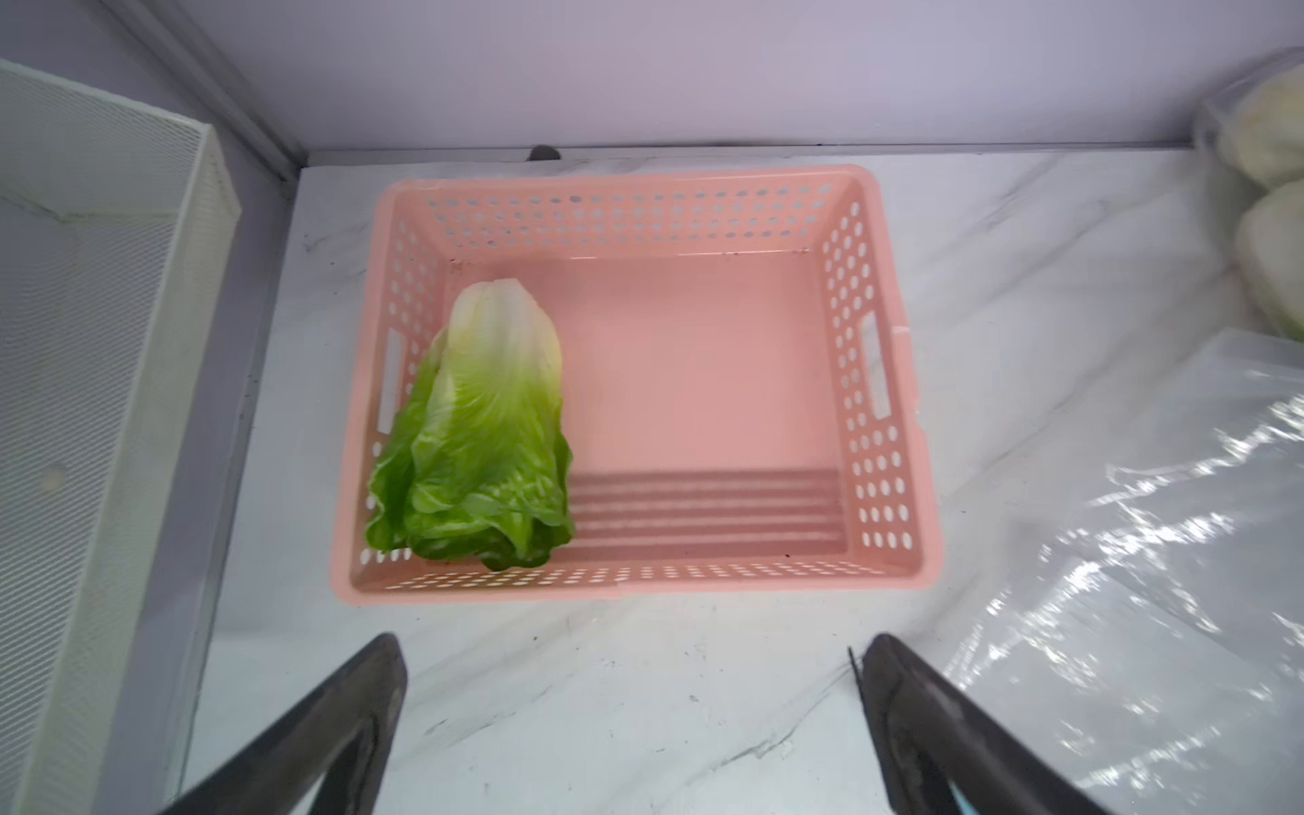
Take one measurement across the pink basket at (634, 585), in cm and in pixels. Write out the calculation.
Real size ≈ 33.8 cm
Opposite edges: (352, 393), (914, 375)
Size in the image = √((914 − 352)² + (393 − 375)²) = 562 px
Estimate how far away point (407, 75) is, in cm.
36.8
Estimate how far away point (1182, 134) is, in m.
0.42
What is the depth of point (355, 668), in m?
0.08
